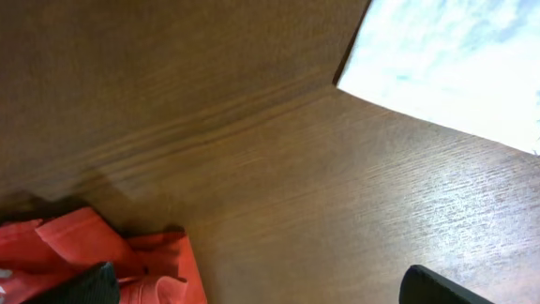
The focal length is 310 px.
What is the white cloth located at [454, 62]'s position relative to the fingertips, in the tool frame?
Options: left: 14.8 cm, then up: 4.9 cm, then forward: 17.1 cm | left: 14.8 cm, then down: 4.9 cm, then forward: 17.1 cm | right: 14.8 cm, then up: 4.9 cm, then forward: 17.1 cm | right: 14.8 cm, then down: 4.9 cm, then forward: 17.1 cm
right: 14.8 cm, then up: 4.9 cm, then forward: 17.1 cm
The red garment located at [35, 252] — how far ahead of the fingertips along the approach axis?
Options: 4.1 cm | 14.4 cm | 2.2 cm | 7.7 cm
14.4 cm
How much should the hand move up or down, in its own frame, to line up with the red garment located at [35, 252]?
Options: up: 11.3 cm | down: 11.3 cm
down: 11.3 cm
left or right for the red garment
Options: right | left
left
